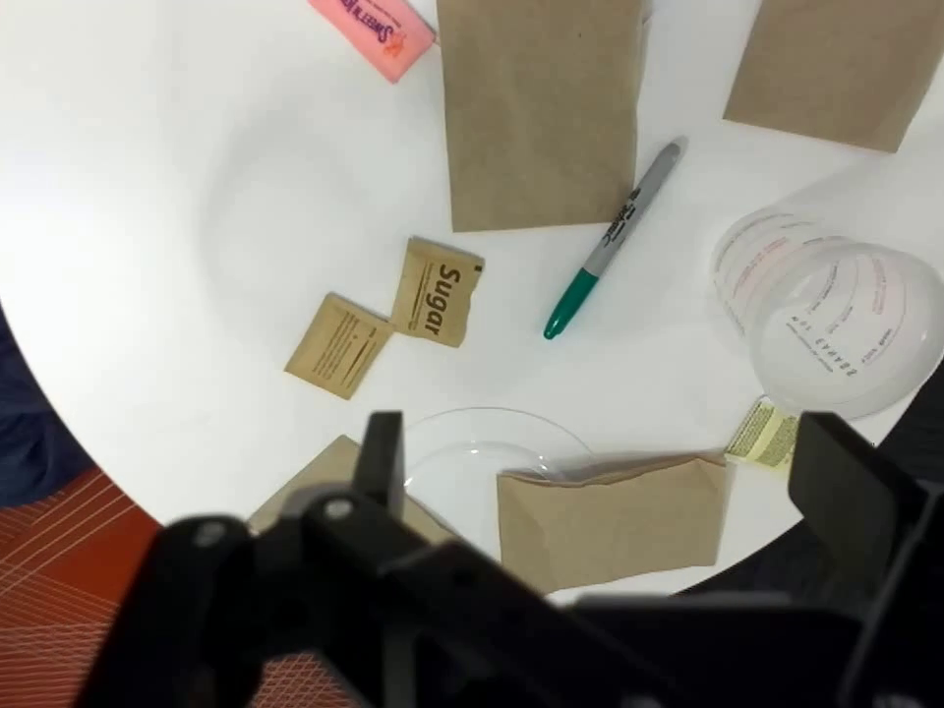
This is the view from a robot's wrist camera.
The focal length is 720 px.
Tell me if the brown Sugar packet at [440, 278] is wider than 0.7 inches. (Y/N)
Y
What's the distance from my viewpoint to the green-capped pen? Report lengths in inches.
16.6
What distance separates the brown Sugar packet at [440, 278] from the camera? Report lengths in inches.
17.2
